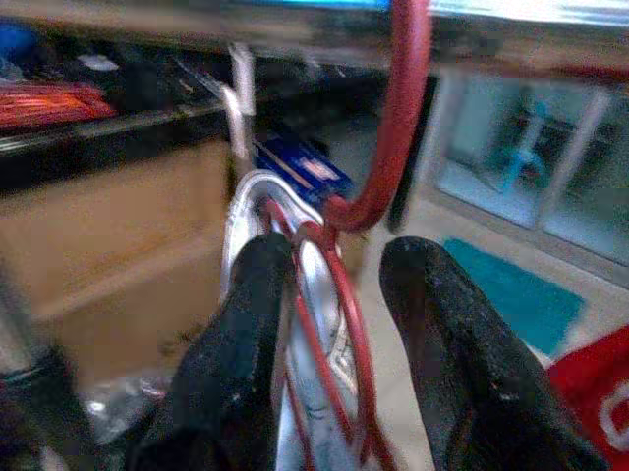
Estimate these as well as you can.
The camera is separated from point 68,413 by 22.2 centimetres.
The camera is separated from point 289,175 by 92.1 centimetres.
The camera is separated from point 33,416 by 20.7 centimetres.
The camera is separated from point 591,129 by 114.7 centimetres.
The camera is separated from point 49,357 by 20.2 centimetres.
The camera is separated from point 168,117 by 64.4 centimetres.
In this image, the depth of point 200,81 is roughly 71.0 centimetres.
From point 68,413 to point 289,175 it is 74.1 centimetres.
